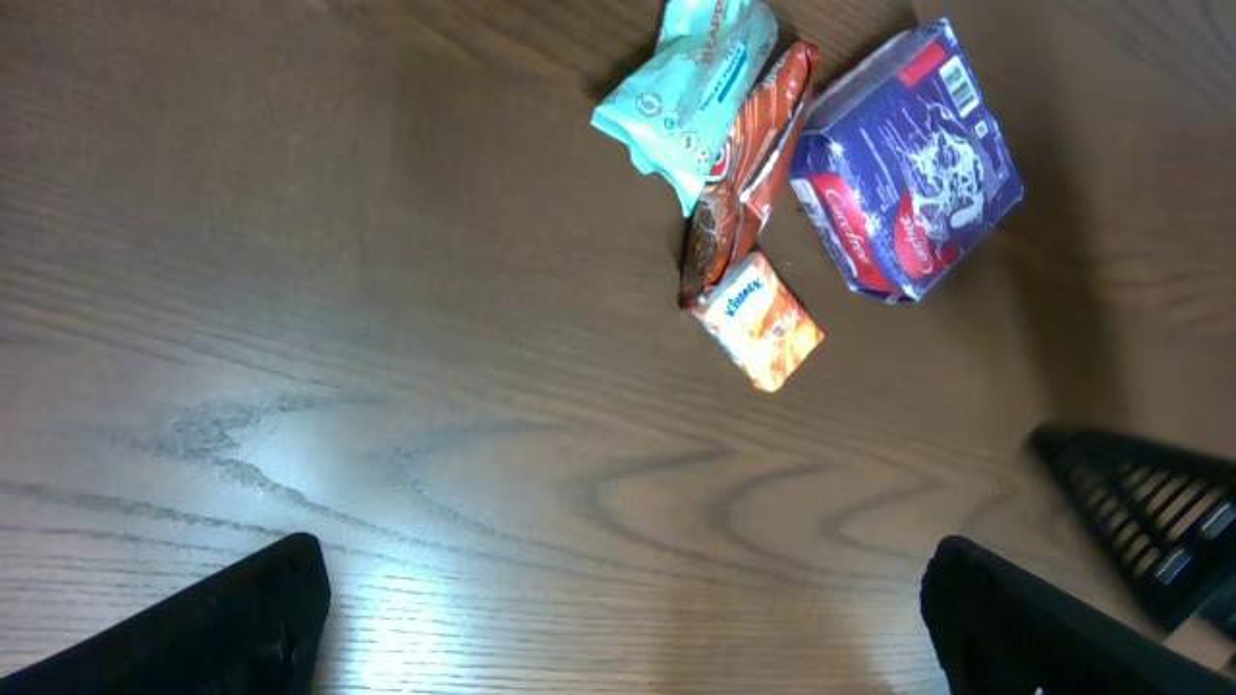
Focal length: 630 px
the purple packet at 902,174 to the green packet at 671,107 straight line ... 14.4 cm
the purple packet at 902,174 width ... 12.7 cm
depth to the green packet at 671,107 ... 33.2 cm
